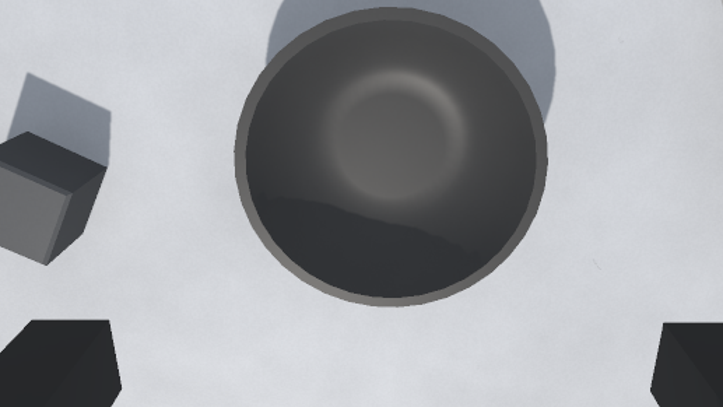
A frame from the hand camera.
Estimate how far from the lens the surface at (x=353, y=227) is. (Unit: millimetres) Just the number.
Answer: 192
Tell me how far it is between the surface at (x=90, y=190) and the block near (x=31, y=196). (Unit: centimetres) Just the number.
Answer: 1.8
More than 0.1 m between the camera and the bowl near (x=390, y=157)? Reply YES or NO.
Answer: YES
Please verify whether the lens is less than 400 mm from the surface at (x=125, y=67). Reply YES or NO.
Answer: YES
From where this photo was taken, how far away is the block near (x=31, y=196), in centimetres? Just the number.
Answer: 17.4
